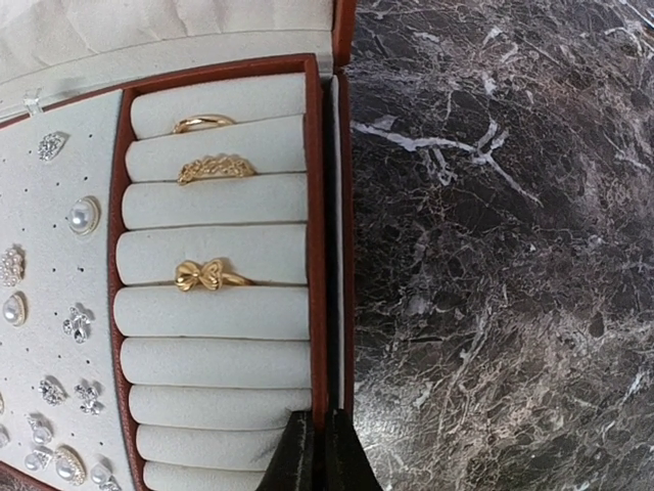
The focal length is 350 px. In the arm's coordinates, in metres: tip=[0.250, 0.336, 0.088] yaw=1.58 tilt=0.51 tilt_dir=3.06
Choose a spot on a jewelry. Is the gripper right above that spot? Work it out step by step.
Jewelry: pixel (189, 273)
Where the gripper would land: (318, 424)
Offset right in the picture ≈ -0.034 m
Offset up in the picture ≈ 0.045 m
Picture right, in the arm's axes = (cos(yaw), sin(yaw)) = (cos(1.58), sin(1.58)) = (-0.009, 1.000)
Picture up, in the arm's axes = (-sin(yaw), cos(yaw)) = (-1.000, -0.009)
Move = offset right · picture right + offset up · picture up = -0.034 · (-0.009, 1.000) + 0.045 · (-1.000, -0.009) = (-0.045, -0.034) m
Goal = tip + move = (0.250, 0.336) + (-0.045, -0.034) = (0.205, 0.302) m
Distance to move = √((-0.045)² + (-0.034)²) = 0.056 m
Lined up (within 0.02 m)? 0.056 ≥ 0.02, so no
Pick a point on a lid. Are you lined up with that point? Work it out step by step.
Lid: pixel (68, 48)
Where the gripper would land: (318, 424)
Offset right in the picture ≈ -0.099 m
Offset up in the picture ≈ 0.133 m
Picture right, in the arm's axes = (cos(yaw), sin(yaw)) = (cos(1.58), sin(1.58)) = (-0.009, 1.000)
Picture up, in the arm's axes = (-sin(yaw), cos(yaw)) = (-1.000, -0.009)
Move = offset right · picture right + offset up · picture up = -0.099 · (-0.009, 1.000) + 0.133 · (-1.000, -0.009) = (-0.132, -0.100) m
Goal = tip + move = (0.250, 0.336) + (-0.132, -0.100) = (0.118, 0.236) m
Distance to move = √((-0.132)² + (-0.100)²) = 0.166 m
Lined up (within 0.02 m)? 0.166 ≥ 0.02, so no
